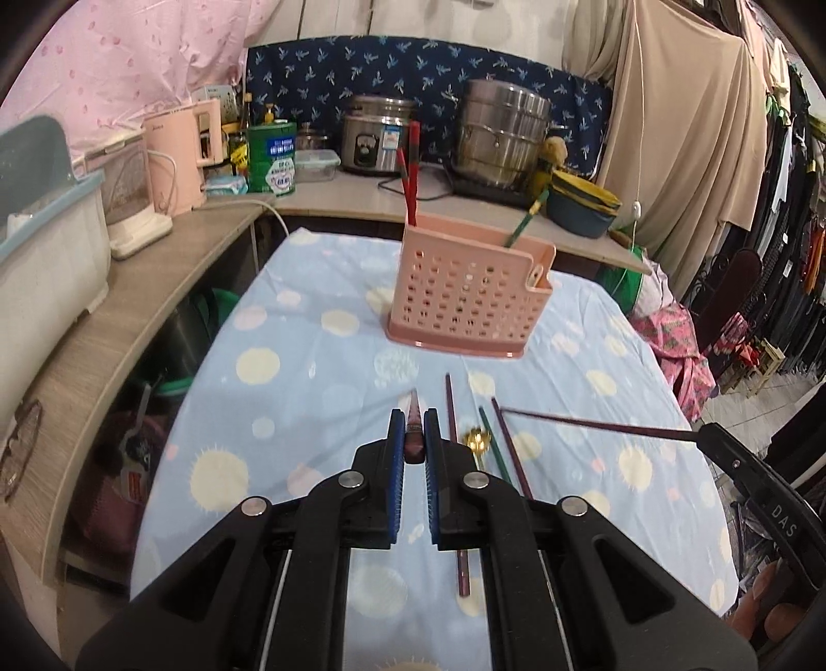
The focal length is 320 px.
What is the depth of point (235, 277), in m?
0.709
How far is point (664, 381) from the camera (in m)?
0.423
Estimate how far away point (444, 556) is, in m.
0.213
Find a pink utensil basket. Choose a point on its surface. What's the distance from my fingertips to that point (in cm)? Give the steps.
Where the fingertips would meet: at (413, 418), depth ≈ 13.1 cm
Pink utensil basket: at (469, 294), depth ≈ 34.3 cm
Forward = object depth - fingertip depth = 34.3 - 13.1 = 21.2 cm
Right of the fingertips ≈ 6.0 cm
Down from the fingertips ≈ -7.9 cm
Straight-line distance = √(forward² + right² + down²) = √(21.2² + 6.0² + (-7.9)²) = 23.4 cm
